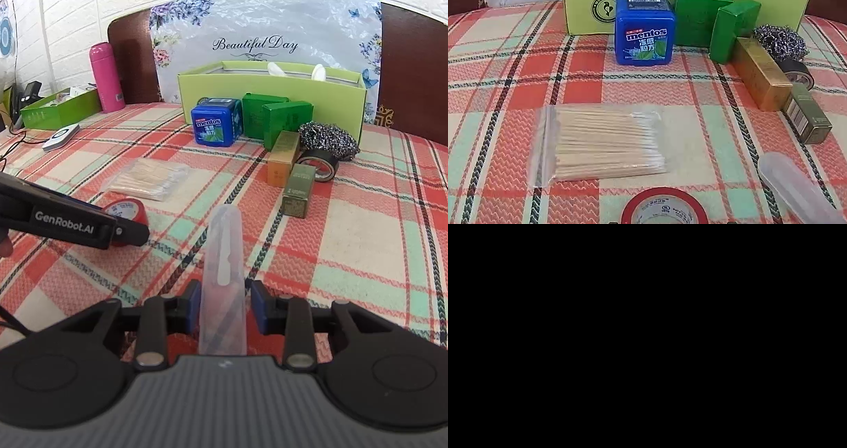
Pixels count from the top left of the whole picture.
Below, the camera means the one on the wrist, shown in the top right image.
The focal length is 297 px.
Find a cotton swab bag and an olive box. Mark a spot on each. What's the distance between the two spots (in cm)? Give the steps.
Cotton swab bag: pixel (605, 146), depth ≈ 20.9 cm
Olive box: pixel (807, 118), depth ≈ 22.7 cm
Gap in the image plane ≈ 16.1 cm
Depth gap = 22.7 - 20.9 = 1.8 cm
Straight-line distance = sqrt(gap in the image plane^2 + depth gap^2) = sqrt(16.1^2 + 1.8^2) = 16.2 cm
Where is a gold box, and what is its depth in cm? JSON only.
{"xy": [761, 76], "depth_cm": 24.6}
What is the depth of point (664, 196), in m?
0.162
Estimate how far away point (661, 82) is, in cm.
26.3
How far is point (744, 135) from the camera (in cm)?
23.1
